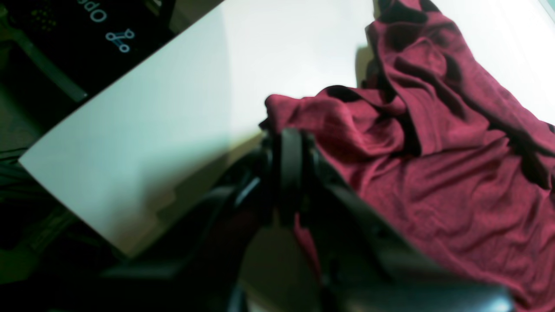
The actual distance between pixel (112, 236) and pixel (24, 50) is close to 30.0 inches.
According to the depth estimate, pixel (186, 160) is 7.4 inches from the camera.
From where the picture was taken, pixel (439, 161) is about 8.2 inches away.
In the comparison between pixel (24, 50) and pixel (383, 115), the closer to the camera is pixel (383, 115).
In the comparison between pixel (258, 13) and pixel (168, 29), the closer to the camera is pixel (258, 13).
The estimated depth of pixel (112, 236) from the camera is 6.5 inches.
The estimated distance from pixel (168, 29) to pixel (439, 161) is 28.5 inches.
